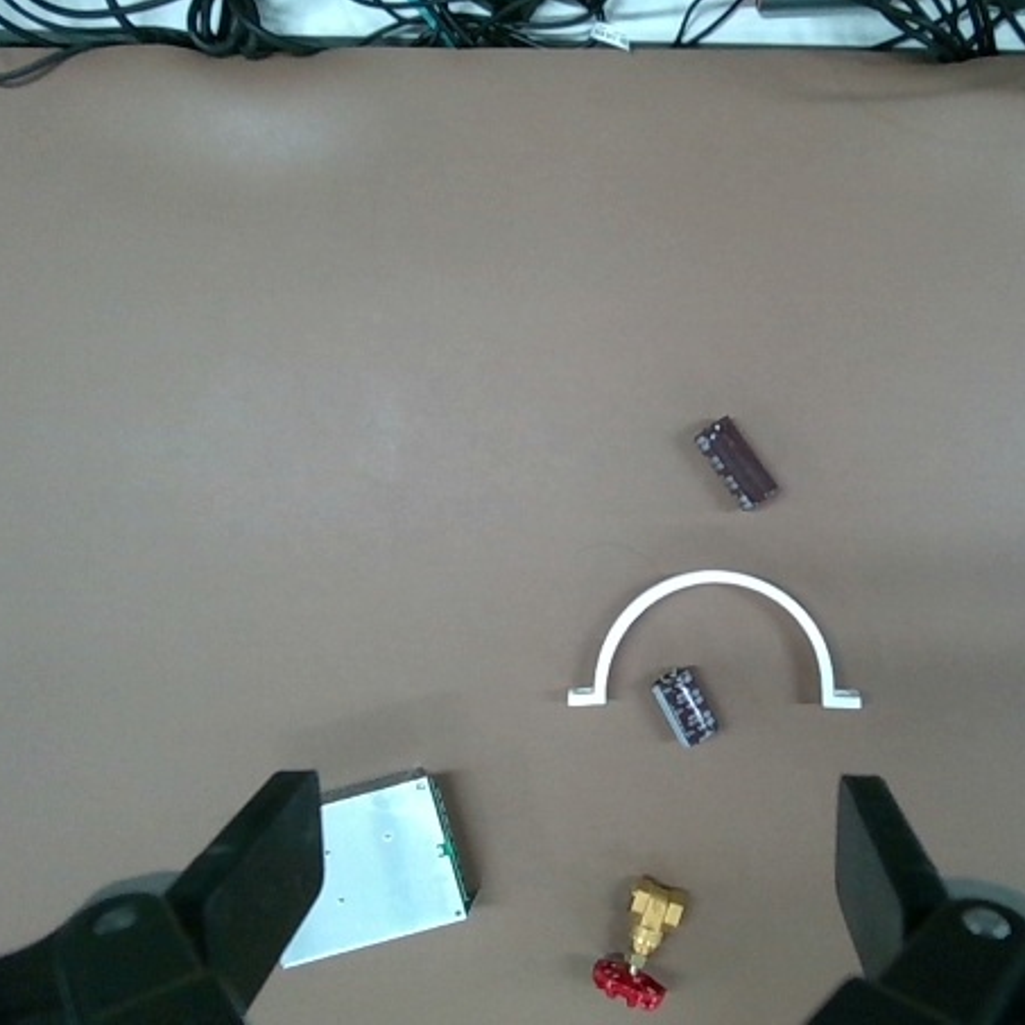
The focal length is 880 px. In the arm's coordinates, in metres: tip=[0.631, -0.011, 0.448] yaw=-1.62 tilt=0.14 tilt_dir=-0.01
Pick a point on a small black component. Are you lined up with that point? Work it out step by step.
Small black component: pixel (725, 446)
Spot straight below the gripper: (624, 614)
Offset right in the picture ≈ 0.071 m
Offset up in the picture ≈ 0.112 m
Picture right, in the arm's axes = (cos(yaw), sin(yaw)) = (cos(-1.62), sin(-1.62)) = (-0.049, -0.999)
Picture up, in the arm's axes = (-sin(yaw), cos(yaw)) = (0.999, -0.049)
Move = offset right × picture right + offset up × picture up = 0.071 × (-0.049, -0.999) + 0.112 × (0.999, -0.049) = (0.108, -0.076) m
Goal = tip + move = (0.631, -0.011) + (0.108, -0.076) = (0.739, -0.087) m
Length of the move = √(0.108² + (-0.076)²) = 0.132 m
Lined up (within 0.02 m)? 0.132 ≥ 0.02, so no
